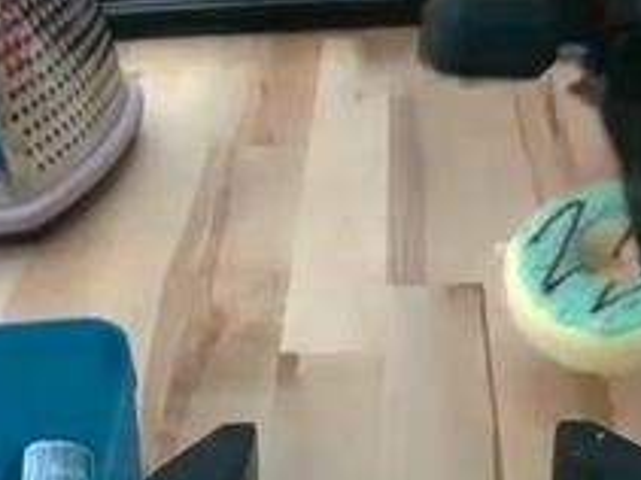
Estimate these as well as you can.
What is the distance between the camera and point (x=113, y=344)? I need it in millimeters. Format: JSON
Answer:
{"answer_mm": 330}
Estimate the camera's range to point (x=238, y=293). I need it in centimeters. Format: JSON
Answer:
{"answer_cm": 45}
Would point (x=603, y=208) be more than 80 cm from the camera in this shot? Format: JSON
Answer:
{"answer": false}
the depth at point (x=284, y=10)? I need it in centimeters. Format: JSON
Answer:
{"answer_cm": 67}
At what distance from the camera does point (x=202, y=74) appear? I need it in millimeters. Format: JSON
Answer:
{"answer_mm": 635}
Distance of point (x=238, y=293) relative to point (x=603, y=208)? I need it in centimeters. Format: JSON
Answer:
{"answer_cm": 17}
